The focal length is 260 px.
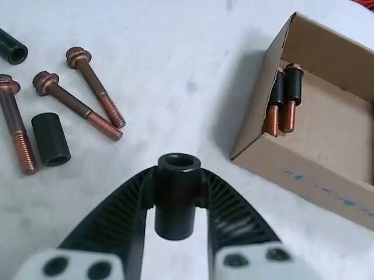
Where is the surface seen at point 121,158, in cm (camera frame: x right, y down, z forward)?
(-4.4, 1.5, 18.7)

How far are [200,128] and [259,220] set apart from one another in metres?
0.12

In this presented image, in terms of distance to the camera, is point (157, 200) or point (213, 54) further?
point (213, 54)

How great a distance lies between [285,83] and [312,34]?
0.05m

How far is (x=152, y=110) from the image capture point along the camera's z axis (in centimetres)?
20.9

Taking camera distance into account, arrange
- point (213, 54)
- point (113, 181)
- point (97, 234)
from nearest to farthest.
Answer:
point (97, 234)
point (113, 181)
point (213, 54)

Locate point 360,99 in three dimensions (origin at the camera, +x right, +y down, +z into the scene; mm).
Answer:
(169, -36, 254)

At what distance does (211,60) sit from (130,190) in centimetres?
17.1

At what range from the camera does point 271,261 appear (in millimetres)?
76

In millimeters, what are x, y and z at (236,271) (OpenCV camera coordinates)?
(14, 37, 73)

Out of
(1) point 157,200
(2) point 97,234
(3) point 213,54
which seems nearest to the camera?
(2) point 97,234

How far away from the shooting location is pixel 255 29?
27.7cm

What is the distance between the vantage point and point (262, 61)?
0.834 ft

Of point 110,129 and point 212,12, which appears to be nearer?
point 110,129

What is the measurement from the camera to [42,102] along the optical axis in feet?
0.64

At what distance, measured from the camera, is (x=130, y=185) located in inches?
4.50

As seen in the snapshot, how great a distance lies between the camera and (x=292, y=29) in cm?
22.5

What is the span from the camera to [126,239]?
8.5 centimetres

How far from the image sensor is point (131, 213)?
0.10 meters

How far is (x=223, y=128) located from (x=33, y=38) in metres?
0.17

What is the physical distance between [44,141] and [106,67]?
0.08 meters

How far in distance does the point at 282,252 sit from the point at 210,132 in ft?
0.43

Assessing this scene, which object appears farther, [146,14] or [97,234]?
[146,14]
